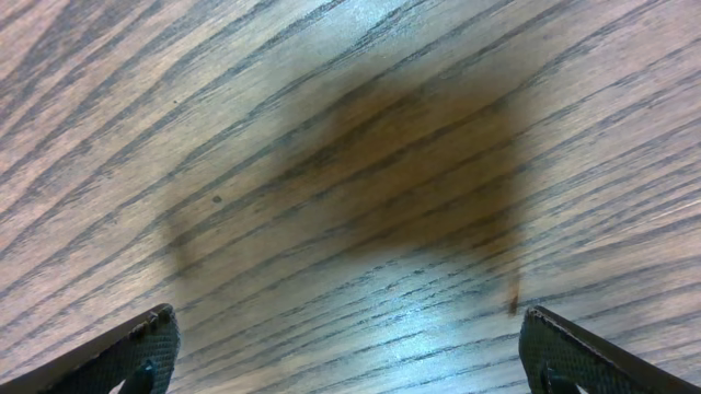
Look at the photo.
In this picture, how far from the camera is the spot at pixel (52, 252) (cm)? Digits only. 11.2
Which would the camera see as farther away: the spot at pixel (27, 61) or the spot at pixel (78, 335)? spot at pixel (78, 335)
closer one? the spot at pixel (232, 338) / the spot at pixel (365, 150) spot at pixel (365, 150)
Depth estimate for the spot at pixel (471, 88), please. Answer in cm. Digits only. 8.7
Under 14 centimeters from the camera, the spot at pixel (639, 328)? yes
